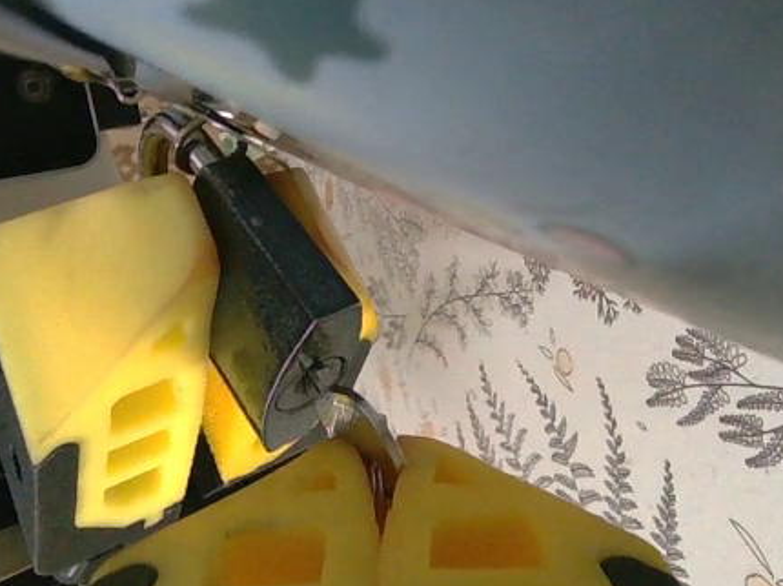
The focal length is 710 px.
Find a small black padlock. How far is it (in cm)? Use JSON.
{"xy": [270, 293], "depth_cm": 8.7}
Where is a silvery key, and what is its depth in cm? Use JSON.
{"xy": [361, 417], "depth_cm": 9.1}
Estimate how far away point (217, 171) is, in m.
0.092
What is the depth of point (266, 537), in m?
0.072
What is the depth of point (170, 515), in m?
0.128
